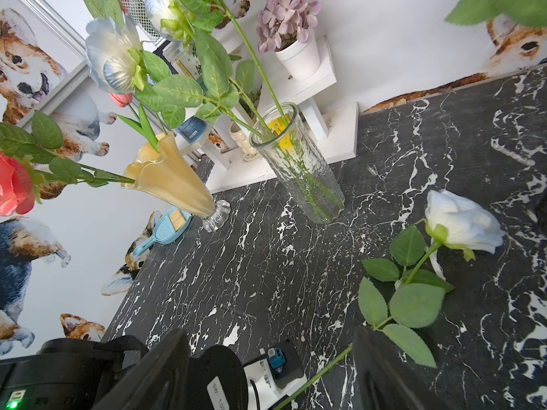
Would the pink rose at (x=5, y=182) remain out ahead of the end effector after it moves 43 centimetres forward?
(A) No
(B) Yes
(A) No
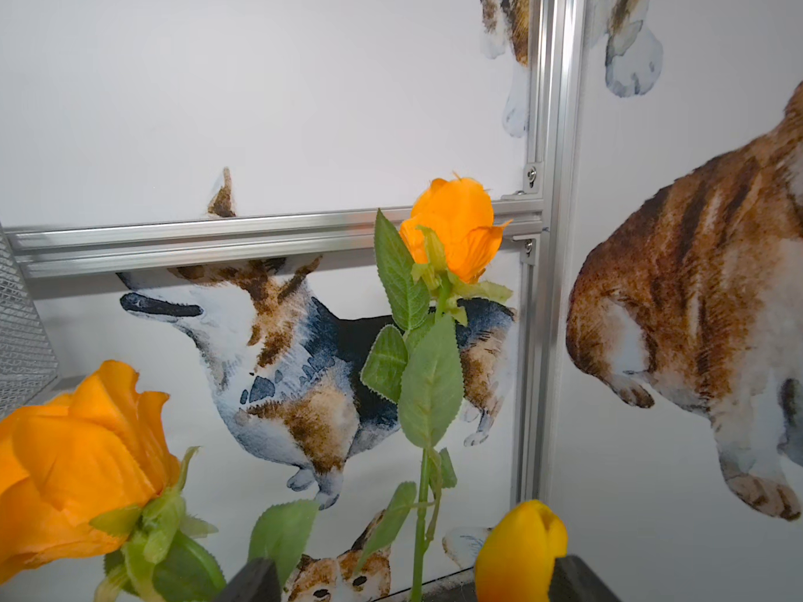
Would the orange tulip at (x=76, y=458) remain out ahead of the end effector after it moves 3 centimetres forward?
(A) No
(B) Yes
(B) Yes
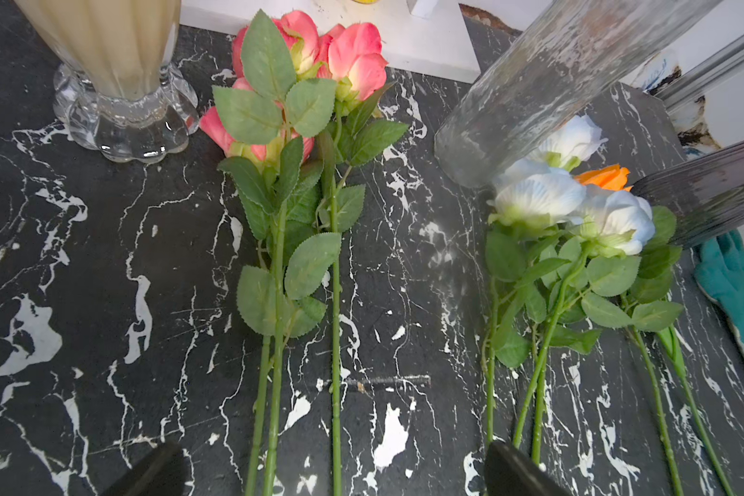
Would the stem at (x=267, y=338) remain out ahead of the end effector after it moves 20 centimetres forward?
(A) Yes
(B) No
(B) No
